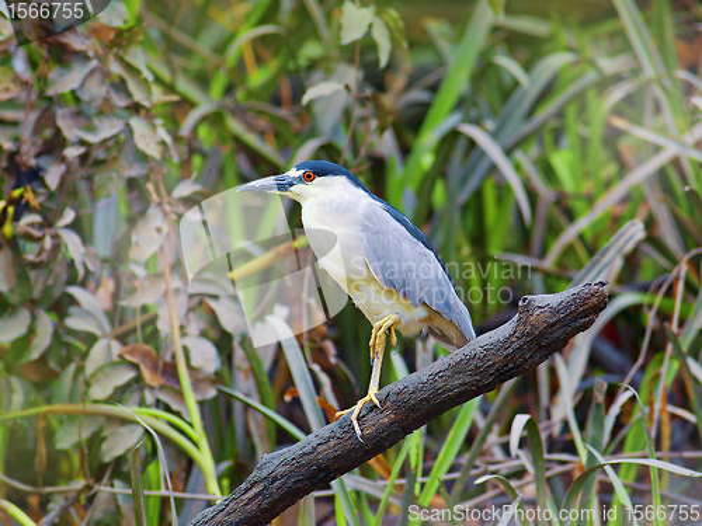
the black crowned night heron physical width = 15cm
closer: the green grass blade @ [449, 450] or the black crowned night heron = The black crowned night heron
